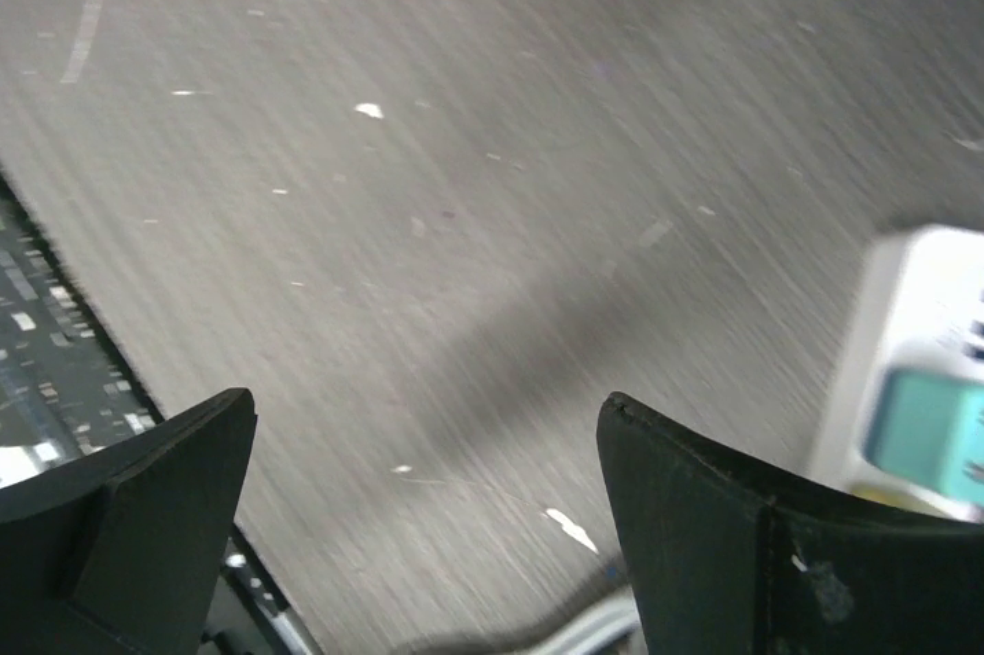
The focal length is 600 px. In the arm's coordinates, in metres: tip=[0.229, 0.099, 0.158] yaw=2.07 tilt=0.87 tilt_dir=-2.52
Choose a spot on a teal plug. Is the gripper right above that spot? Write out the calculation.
Teal plug: at (943, 442)
Where the gripper would land: (467, 364)
Offset right in the picture ≈ 0.168 m
Offset up in the picture ≈ -0.020 m
Picture right, in the arm's axes = (cos(yaw), sin(yaw)) = (cos(2.07), sin(2.07)) = (-0.479, 0.878)
Picture up, in the arm's axes = (-sin(yaw), cos(yaw)) = (-0.878, -0.479)
Move = offset right · picture right + offset up · picture up = 0.168 · (-0.479, 0.878) + (-0.020) · (-0.878, -0.479) = (-0.063, 0.157) m
Target = tip + move = (0.229, 0.099) + (-0.063, 0.157) = (0.166, 0.256) m
Distance to move = √((-0.063)² + 0.157²) = 0.169 m
Lined up (within 0.02 m)? 0.169 ≥ 0.02, so no
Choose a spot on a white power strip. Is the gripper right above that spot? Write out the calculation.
White power strip: at (931, 326)
Where the gripper would land: (467, 364)
Offset right in the picture ≈ 0.188 m
Offset up in the picture ≈ 0.019 m
Picture right, in the arm's axes = (cos(yaw), sin(yaw)) = (cos(2.07), sin(2.07)) = (-0.479, 0.878)
Picture up, in the arm's axes = (-sin(yaw), cos(yaw)) = (-0.878, -0.479)
Move = offset right · picture right + offset up · picture up = 0.188 · (-0.479, 0.878) + 0.019 · (-0.878, -0.479) = (-0.107, 0.156) m
Target = tip + move = (0.229, 0.099) + (-0.107, 0.156) = (0.122, 0.255) m
Distance to move = √((-0.107)² + 0.156²) = 0.189 m
Lined up (within 0.02 m)? 0.189 ≥ 0.02, so no
